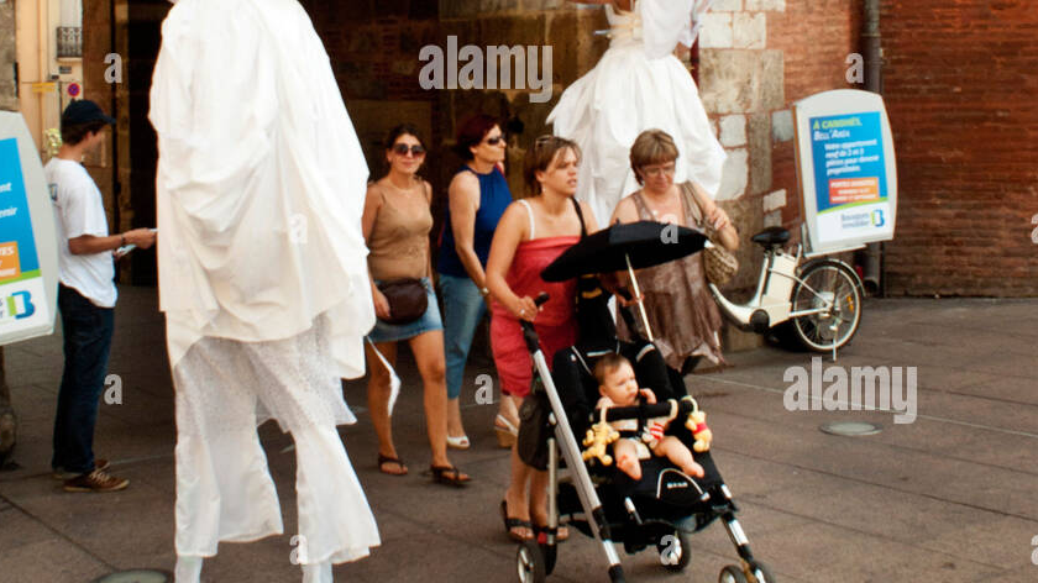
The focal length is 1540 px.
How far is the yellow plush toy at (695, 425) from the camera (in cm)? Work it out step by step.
Opposite edges: (687, 396), (705, 451)
Real span ≈ 18.8 cm
Span in pixels = sqrt((705 - 687)^2 + (451 - 396)^2) = 58 px
Distance from the camera = focal length * real span / span in pixels = 1540 * 18.8 / 58 = 499.2 cm
